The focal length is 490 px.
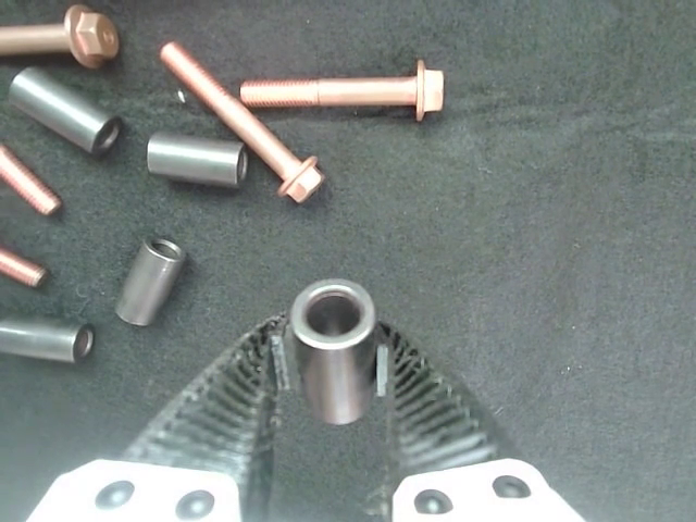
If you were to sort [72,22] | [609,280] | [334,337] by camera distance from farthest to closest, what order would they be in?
[609,280], [72,22], [334,337]

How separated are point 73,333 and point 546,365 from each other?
0.694ft

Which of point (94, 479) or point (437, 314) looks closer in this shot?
point (94, 479)

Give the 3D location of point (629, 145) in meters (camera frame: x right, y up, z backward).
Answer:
(0.112, 0.043, -0.195)

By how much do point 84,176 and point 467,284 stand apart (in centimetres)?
17.1

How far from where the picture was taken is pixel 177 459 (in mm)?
84

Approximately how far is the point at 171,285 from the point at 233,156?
0.067 metres

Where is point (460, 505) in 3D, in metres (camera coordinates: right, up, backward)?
(0.017, -0.037, -0.073)

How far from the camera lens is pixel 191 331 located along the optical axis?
22.8cm

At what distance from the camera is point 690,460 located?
0.755ft

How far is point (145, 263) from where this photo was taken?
20.7 cm

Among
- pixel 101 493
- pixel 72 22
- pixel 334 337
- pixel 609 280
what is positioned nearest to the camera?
pixel 101 493

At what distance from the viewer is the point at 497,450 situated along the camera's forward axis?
0.086m

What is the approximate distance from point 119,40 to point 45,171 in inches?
2.57

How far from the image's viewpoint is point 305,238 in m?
0.213

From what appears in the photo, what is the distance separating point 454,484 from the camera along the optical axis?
76 millimetres

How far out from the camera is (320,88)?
0.614 feet

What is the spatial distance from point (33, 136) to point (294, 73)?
115mm

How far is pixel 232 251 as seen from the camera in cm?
21.7

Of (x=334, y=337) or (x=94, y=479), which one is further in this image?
(x=334, y=337)

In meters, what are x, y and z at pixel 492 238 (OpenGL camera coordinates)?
(0.062, 0.007, -0.208)

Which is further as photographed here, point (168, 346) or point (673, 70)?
point (168, 346)

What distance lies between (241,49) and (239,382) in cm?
14.1
